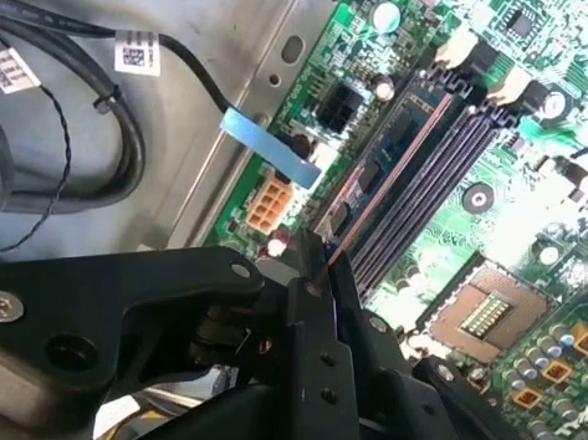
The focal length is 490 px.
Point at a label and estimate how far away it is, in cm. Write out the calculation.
Position in the image: (138, 52)
Edge pixels: (114, 54), (159, 54)
Apparent span = 159 - 114 = 45 px
Actual span ≈ 1.3 cm
Distance from the camera = focal length * actual span / apparent span = 490 * 1.3 / 45 = 14.2 cm
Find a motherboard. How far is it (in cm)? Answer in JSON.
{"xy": [496, 131], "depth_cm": 16.4}
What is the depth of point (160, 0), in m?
0.163
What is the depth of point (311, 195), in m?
0.175
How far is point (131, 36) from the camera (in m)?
0.151
